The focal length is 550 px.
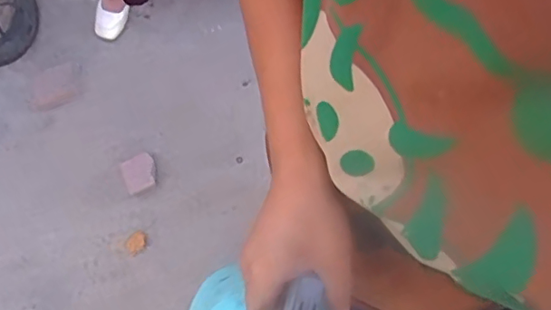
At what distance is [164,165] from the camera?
5.048 ft

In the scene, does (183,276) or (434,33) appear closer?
(434,33)

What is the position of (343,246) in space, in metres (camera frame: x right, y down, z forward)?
(0.046, 0.061, 0.370)

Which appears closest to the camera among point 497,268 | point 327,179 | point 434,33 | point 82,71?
point 434,33

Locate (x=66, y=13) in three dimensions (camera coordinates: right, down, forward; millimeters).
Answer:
(-648, -440, 1709)

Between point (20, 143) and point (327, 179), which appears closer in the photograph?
point (327, 179)

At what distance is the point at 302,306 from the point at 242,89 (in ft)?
4.052

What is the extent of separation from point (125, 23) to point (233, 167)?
0.561 m

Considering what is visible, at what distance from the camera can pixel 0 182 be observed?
5.126 ft

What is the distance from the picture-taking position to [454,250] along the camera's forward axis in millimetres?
295

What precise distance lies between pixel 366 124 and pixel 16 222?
4.808ft

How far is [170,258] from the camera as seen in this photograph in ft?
4.955

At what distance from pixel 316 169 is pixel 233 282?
18.1cm

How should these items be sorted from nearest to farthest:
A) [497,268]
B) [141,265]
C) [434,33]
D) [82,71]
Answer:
[434,33], [497,268], [141,265], [82,71]

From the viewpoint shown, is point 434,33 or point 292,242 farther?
point 292,242

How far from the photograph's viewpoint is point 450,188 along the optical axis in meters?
0.283

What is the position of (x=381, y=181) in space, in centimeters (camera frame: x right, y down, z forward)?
(6.1, 1.6, 32.1)

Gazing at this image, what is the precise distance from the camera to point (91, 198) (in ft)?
4.941

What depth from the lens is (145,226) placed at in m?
1.507

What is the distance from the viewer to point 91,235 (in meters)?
1.488

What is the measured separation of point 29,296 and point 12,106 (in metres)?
0.544

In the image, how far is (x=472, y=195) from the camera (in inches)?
10.84

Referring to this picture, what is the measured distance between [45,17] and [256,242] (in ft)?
5.111
